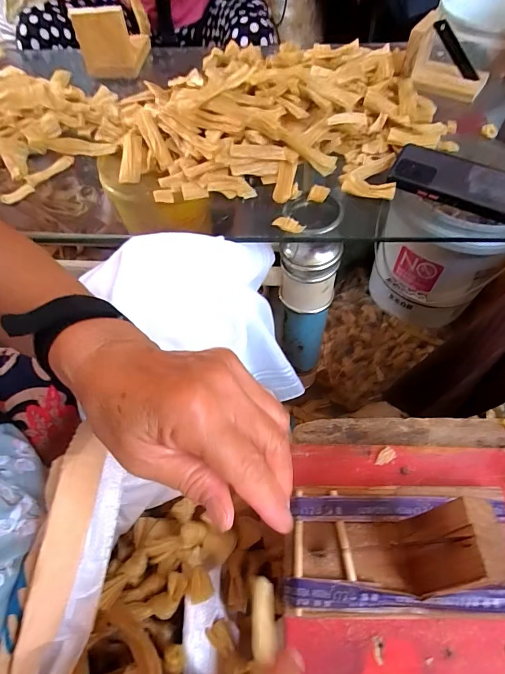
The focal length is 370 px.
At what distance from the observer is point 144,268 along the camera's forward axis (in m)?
0.428

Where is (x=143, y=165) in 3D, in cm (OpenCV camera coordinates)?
(-13.5, -20.3, 52.2)

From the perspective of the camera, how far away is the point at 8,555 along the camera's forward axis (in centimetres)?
27.2

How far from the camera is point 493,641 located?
0.213m

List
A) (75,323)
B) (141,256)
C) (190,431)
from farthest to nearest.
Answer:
1. (141,256)
2. (75,323)
3. (190,431)

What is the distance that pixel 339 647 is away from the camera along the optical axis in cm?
21.7

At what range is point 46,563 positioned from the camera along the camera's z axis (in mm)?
253

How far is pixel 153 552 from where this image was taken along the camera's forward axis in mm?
311

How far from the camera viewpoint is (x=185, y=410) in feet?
0.562

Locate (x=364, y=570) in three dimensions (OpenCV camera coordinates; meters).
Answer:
(0.078, 0.164, 0.231)

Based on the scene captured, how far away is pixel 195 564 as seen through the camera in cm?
31.3

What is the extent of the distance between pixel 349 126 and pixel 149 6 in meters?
0.634

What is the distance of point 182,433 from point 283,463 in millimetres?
58

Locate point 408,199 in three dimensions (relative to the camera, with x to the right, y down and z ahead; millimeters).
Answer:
(263, -216, 664)

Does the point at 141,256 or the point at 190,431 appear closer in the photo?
the point at 190,431

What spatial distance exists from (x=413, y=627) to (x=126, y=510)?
10.01 inches

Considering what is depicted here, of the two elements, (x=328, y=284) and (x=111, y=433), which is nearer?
(x=111, y=433)

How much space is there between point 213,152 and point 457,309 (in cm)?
56.2

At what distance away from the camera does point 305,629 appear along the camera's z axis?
22.4 centimetres

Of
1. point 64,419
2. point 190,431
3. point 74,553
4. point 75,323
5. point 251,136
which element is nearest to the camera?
point 190,431

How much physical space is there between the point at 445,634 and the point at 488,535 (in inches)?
4.06

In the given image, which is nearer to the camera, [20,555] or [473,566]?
[473,566]

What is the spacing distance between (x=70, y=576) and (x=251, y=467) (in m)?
0.197
